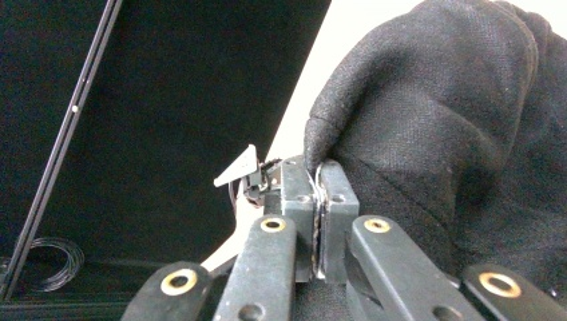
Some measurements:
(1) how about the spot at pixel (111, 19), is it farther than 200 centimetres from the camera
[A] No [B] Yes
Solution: A
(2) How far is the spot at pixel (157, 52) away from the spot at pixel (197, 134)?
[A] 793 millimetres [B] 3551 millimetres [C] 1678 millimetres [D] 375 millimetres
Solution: D
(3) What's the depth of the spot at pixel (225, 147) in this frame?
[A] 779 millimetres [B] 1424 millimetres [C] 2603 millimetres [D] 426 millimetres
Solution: B
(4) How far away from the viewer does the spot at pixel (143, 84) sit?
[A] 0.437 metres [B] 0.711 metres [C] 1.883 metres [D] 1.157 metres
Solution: D
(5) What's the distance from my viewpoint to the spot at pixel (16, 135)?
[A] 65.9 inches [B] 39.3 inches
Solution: B
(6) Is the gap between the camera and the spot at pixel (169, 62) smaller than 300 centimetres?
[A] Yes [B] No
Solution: A
